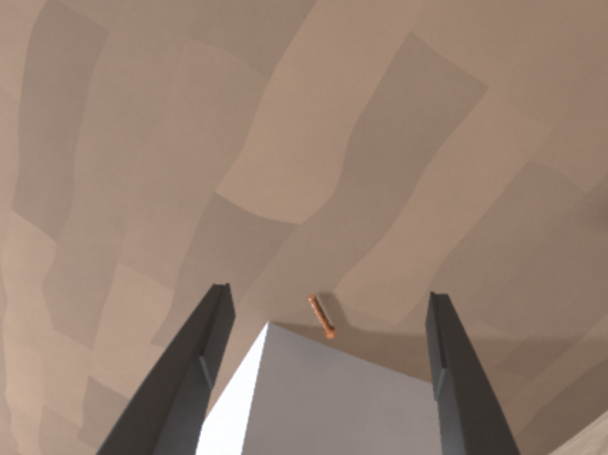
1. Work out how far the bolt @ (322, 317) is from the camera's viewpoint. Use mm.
233 mm
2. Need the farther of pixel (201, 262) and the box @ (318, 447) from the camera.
Pixel (201, 262)
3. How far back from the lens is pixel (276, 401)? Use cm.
20.5 cm
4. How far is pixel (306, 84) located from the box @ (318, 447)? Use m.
0.159 m
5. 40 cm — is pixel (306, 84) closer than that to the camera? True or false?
True
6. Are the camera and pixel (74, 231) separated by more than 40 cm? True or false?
False
